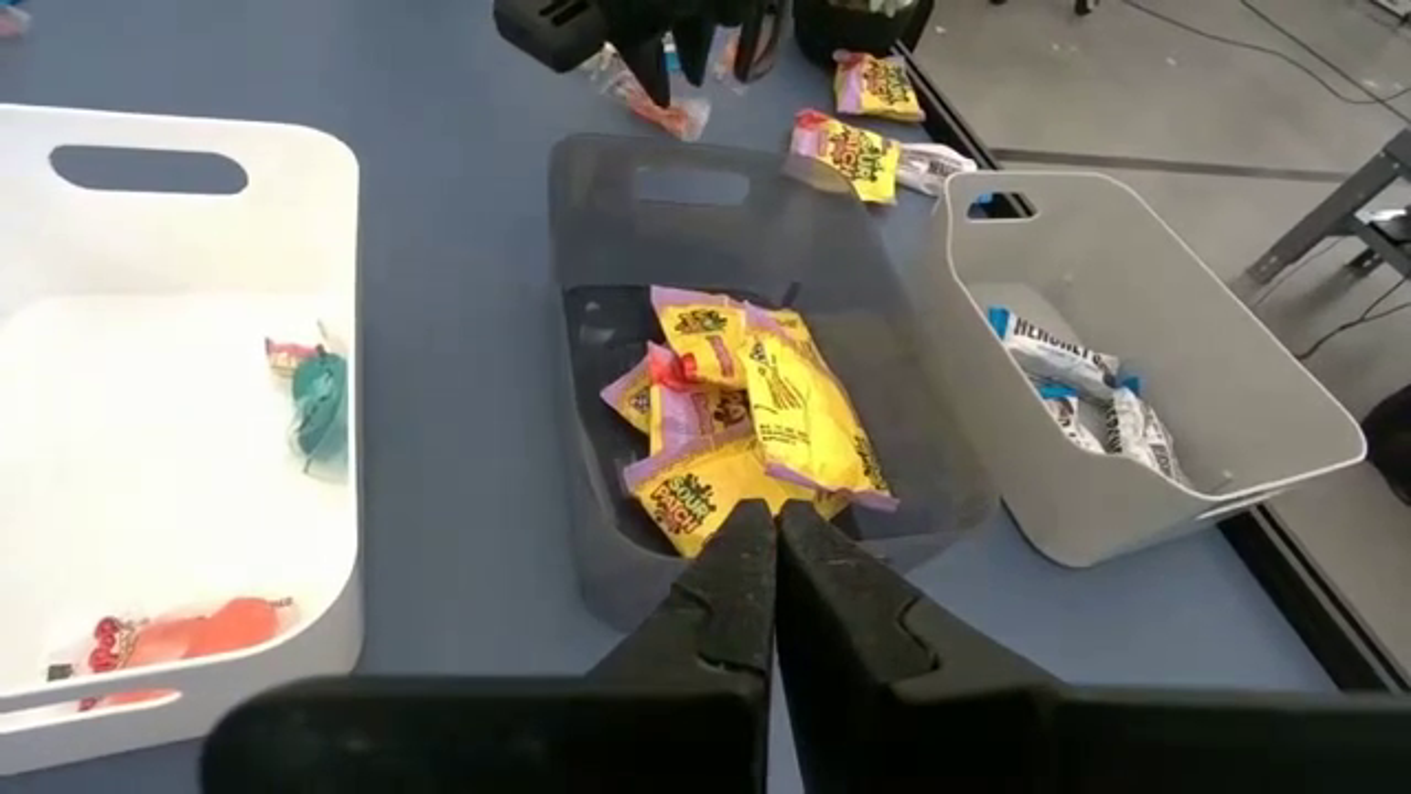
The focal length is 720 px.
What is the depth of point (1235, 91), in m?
3.160
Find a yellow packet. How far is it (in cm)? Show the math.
Pixel: (854, 151)
Endpoints: (793, 138), (896, 176)
Size in the image = √((896 − 793)² + (176 − 138)²) = 110 px
Real size ≈ 7.2 cm
Depth = focal length × real size / size in the image = 720 × 7.2 / 110 = 47.1 cm
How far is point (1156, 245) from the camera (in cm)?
38.7
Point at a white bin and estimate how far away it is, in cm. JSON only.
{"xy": [168, 514], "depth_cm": 23.9}
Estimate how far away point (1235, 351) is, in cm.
35.7
